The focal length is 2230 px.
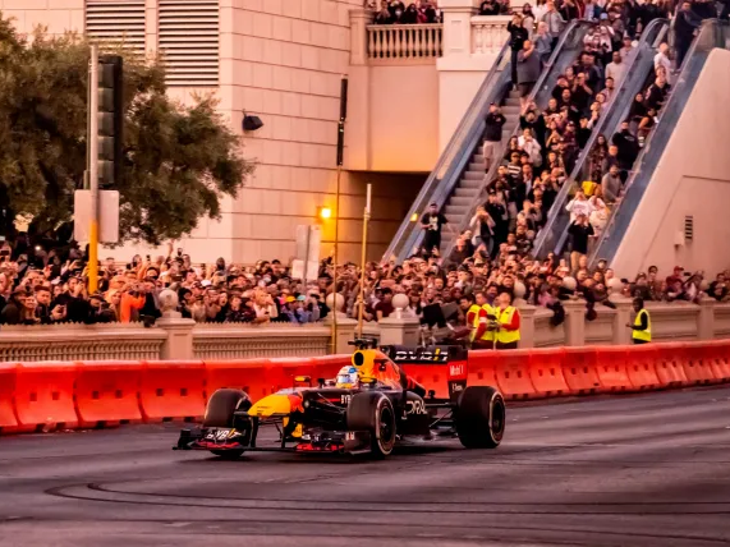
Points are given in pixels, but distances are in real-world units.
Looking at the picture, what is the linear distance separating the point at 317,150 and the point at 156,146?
9.10 meters

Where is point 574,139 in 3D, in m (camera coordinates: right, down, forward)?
(4.12, -2.63, 43.89)

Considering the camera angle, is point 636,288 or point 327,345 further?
point 636,288

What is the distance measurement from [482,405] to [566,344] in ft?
54.7

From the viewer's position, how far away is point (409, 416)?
71.7ft

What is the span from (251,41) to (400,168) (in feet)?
18.0

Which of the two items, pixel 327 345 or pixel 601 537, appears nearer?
pixel 601 537

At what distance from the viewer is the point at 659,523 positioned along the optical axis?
1528cm

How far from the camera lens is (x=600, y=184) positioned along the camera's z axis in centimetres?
4367

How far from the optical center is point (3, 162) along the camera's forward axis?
130ft

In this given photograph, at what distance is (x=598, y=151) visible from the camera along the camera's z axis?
143 ft

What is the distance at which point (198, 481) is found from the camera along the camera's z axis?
18329mm

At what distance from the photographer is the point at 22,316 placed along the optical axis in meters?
27.0

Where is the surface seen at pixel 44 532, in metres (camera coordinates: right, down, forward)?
(-2.08, 1.68, 14.50)

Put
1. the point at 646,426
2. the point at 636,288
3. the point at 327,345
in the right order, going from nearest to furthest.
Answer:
1. the point at 646,426
2. the point at 327,345
3. the point at 636,288

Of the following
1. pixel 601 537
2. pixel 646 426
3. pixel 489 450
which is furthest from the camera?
pixel 646 426

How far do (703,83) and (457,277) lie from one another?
1119 cm

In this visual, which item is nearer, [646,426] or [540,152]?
[646,426]

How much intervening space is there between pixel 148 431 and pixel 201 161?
64.4 ft

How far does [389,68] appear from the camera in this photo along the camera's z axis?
53.3 meters

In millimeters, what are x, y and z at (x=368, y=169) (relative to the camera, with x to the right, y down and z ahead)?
(92, -2491, 53409)

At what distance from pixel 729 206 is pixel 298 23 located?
1066 centimetres

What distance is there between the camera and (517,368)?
112 feet
